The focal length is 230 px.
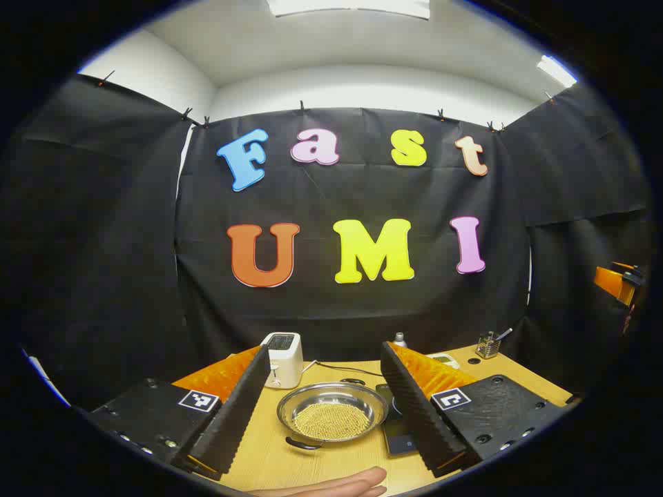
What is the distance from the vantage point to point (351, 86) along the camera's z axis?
1.182 metres

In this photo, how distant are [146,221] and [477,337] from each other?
1543mm

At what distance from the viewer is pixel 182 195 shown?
906 mm

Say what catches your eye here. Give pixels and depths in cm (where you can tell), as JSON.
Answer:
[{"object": "flat black glass induction cooktop", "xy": [396, 431]}, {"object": "white boxy toaster", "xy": [282, 359], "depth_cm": 53.2}, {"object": "pale wooden desk", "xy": [275, 459]}]

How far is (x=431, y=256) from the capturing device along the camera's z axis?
0.882 m

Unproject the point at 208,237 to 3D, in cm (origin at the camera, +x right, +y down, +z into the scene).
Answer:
(-55.0, -6.0, 88.4)

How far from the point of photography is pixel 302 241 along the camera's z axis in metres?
0.908

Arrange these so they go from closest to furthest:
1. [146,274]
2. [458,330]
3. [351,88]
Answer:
1. [146,274]
2. [458,330]
3. [351,88]

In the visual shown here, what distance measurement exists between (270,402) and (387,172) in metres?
1.118

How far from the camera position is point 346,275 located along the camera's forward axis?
0.897 metres

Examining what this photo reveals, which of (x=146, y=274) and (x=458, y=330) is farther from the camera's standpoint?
(x=458, y=330)

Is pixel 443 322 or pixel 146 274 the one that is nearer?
pixel 146 274

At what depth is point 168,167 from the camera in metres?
0.798

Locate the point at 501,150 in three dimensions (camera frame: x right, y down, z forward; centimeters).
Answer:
(98.7, -65.1, 87.8)

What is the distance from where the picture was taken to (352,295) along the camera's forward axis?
0.877 meters

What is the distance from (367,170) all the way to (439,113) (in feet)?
2.535

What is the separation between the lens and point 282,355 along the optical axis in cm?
54.1

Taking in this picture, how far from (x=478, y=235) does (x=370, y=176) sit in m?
0.591
